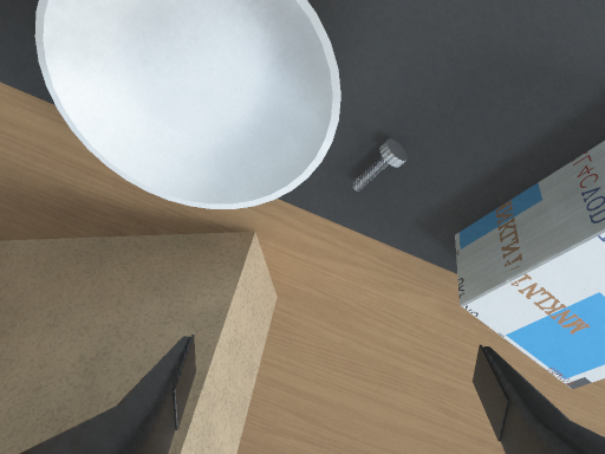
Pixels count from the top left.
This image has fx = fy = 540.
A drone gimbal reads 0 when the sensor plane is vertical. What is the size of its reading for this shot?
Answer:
47 degrees
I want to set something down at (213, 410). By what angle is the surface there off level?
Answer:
90 degrees
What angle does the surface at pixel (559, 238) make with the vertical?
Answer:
0 degrees
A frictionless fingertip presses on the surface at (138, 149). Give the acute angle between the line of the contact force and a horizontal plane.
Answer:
49 degrees
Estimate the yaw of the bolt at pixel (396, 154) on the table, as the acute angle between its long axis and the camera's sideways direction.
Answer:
54 degrees
